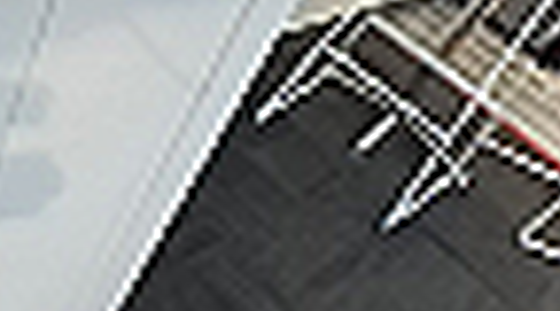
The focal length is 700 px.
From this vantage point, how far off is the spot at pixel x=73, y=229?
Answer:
29.2 inches
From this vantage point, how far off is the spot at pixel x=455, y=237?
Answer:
84.1 inches
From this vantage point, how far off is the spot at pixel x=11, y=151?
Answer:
21.0 inches
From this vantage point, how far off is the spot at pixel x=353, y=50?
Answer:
108.5 inches
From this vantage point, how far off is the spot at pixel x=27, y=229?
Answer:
25.7 inches
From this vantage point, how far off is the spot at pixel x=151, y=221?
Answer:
36.4 inches
